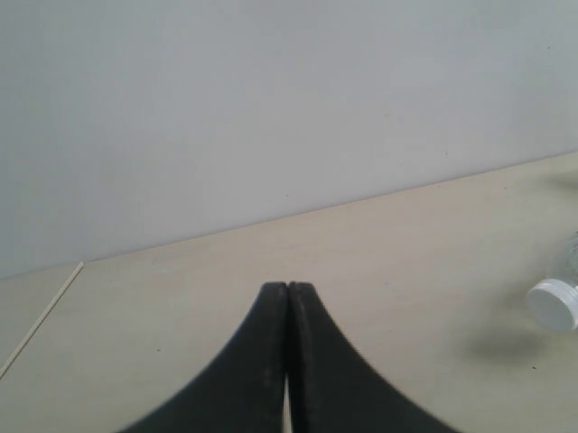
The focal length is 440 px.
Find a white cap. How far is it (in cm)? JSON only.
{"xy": [553, 301], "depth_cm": 30.9}
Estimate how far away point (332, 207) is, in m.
0.69
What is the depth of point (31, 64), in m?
0.57
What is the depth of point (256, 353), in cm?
8.1
